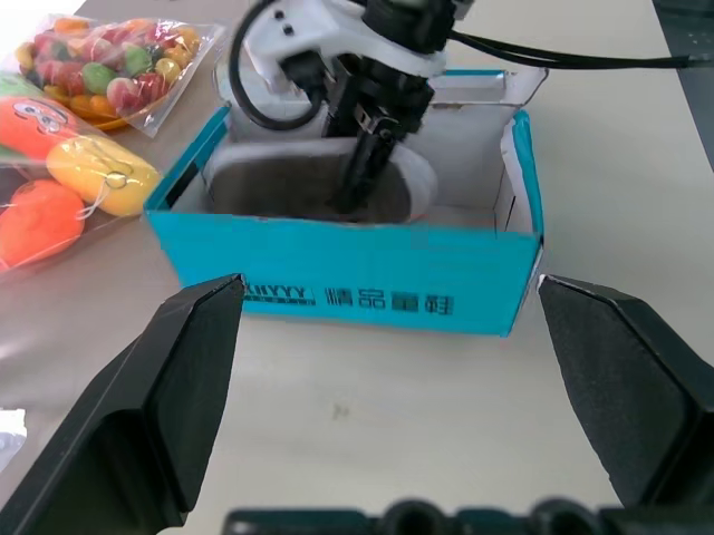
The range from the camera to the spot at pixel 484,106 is 27.7 cm.
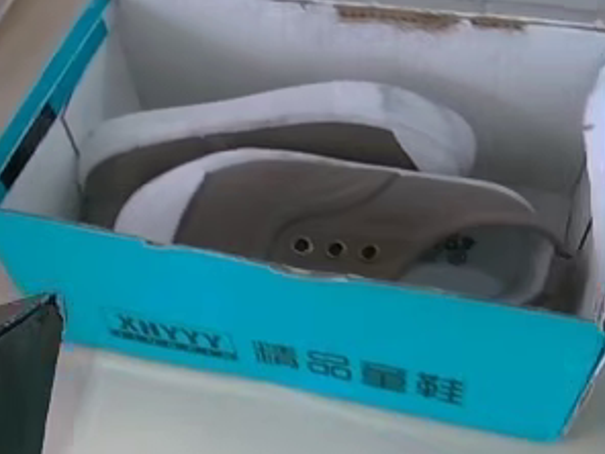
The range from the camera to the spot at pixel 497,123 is 32.0 cm.
